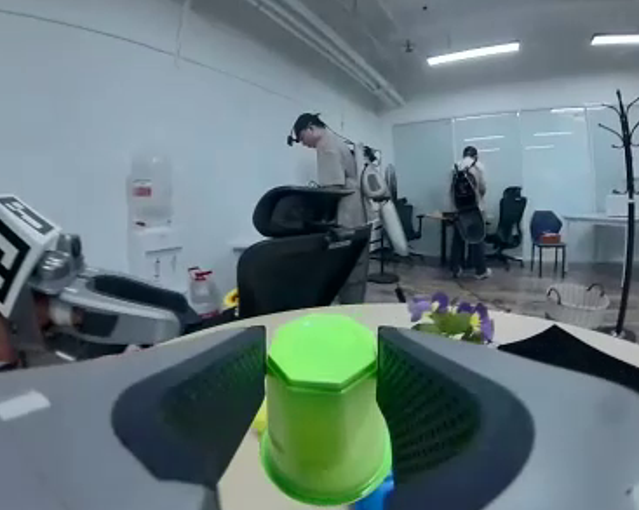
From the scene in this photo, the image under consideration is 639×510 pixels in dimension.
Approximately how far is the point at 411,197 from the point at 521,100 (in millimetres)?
2402

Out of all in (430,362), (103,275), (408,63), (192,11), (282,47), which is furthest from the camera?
(408,63)

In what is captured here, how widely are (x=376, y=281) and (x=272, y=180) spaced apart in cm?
174.2

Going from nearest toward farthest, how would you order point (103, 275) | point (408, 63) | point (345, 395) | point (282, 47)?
point (345, 395)
point (103, 275)
point (282, 47)
point (408, 63)

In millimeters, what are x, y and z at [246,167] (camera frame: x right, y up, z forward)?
(-649, 748, 2171)

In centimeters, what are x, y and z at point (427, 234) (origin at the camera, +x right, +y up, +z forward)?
(172.6, 29.6, 403.4)

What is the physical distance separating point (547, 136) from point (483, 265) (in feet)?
7.369

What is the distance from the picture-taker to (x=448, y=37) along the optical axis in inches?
108.67

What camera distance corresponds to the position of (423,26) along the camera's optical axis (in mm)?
2710

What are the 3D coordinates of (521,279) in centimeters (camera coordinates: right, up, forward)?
(244.6, -39.4, 279.2)

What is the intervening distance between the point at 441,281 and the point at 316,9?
358.9 centimetres

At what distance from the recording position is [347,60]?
2.561m

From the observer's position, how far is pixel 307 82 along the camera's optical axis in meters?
2.715

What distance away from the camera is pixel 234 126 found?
6.631 feet

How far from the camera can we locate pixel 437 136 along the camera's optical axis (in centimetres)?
384.7

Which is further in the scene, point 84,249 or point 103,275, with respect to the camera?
point 84,249

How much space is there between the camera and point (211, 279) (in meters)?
1.887

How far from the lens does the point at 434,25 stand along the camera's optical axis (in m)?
2.641

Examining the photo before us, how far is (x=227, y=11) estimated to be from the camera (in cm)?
171.1

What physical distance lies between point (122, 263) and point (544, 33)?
5653mm

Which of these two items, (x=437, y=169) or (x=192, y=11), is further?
(x=437, y=169)

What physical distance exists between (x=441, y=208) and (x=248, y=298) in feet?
13.363

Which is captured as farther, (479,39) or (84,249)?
(479,39)
